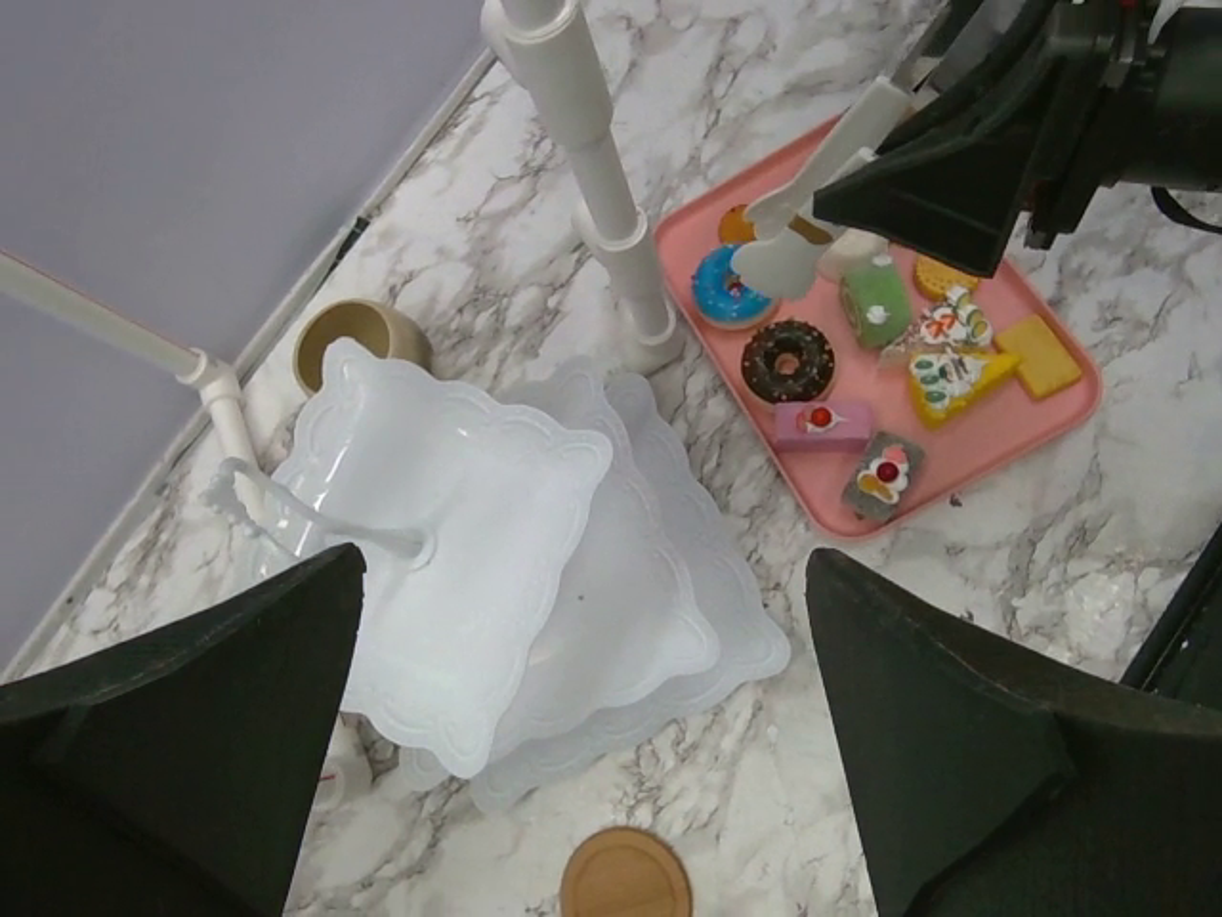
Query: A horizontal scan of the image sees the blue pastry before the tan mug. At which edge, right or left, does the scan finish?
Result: Left
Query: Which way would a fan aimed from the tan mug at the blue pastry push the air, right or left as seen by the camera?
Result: Right
